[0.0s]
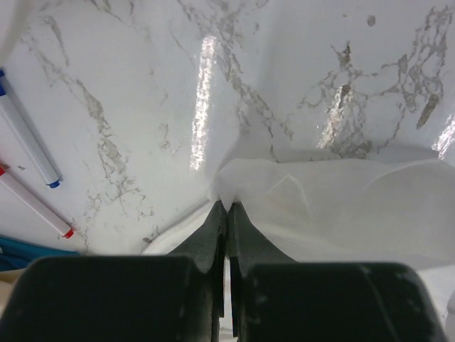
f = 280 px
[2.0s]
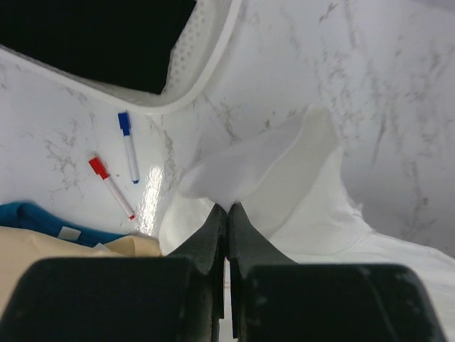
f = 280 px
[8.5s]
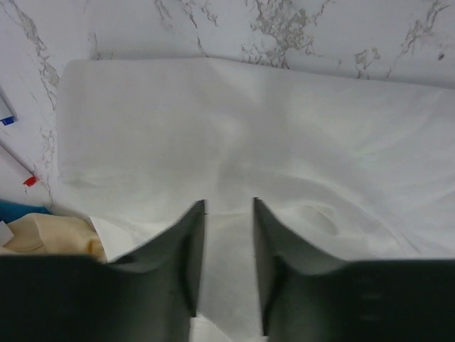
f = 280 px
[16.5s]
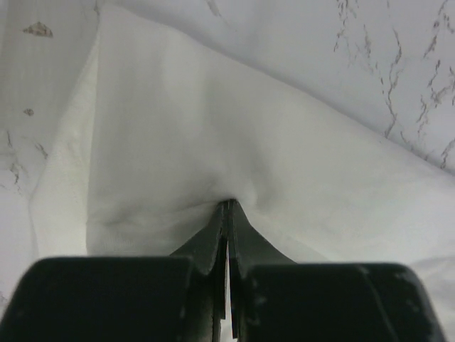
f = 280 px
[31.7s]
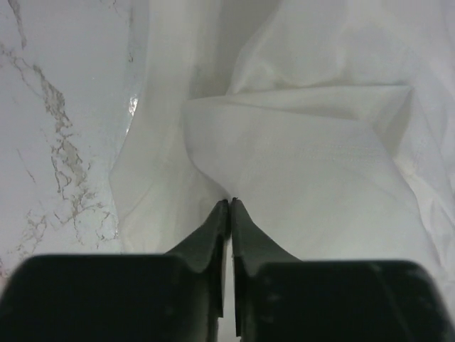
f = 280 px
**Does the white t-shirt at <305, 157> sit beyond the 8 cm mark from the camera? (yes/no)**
yes

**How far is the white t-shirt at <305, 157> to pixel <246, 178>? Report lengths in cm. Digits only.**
3.7

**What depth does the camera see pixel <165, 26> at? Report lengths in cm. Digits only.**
14.7

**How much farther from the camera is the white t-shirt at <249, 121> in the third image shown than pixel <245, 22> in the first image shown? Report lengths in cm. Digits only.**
3.2

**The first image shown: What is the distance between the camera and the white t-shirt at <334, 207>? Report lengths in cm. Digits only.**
20.0

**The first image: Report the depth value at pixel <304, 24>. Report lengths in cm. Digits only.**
14.1

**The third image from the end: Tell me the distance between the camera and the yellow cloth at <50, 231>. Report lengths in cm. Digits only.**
23.7

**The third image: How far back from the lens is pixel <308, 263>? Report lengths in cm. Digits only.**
7.0

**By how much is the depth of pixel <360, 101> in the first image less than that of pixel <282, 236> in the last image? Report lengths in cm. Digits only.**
2.6

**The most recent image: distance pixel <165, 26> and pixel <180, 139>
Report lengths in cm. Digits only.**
6.1

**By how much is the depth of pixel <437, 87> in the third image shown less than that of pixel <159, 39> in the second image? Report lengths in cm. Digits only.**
23.4

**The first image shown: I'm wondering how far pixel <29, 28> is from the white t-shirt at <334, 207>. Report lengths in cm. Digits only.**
22.3

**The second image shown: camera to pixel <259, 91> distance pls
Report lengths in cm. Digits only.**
43.2

